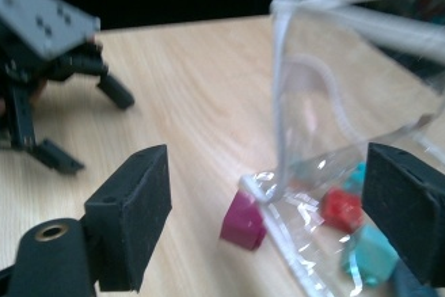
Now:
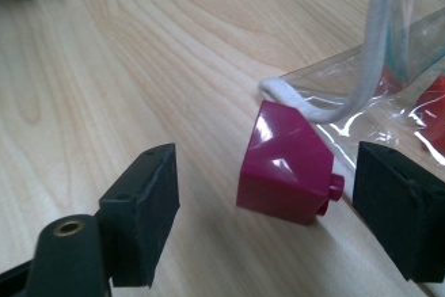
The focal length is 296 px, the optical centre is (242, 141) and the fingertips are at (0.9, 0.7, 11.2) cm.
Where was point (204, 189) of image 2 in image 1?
[204, 228]
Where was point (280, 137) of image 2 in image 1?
[244, 207]
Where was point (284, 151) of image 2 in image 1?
[244, 213]
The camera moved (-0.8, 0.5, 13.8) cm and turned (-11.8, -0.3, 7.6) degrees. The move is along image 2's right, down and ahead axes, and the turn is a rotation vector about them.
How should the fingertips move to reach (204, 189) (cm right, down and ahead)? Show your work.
Same point in image 1: (204, 228)
Lens distortion: small
Corrected for the turn = (204, 228) rotated by (11.8, 0.3, -7.6) degrees = (214, 169)
Disparity in y = 169 − 189 = -20 px
Pixels from centre = 169 − 141 = 28 px
Depth = (focal length × move down − pixels from centre × move ahead) / disparity = (296 × 0.5 − 28 × 13.8) / (-20) = (148 − 386.4) / (-20) = -238.4 / (-20) = 11.9 cm
Right of the camera = (x − centre x) × depth / focal length = (204 − 242) × 11.9 / 296 = -1.5 cm
Down from the camera = (y − centre y) × depth / focal length = (189 − 141) × 11.9 / 296 = 1.9 cm
From the fingertips = (right, down, depth) − fingertips = (-1.5, 1.9, 11.9) − (0.9, 0.7, 11.2) = (-2.4, 1.2, 0.7) cm
Between the fingers? maybe
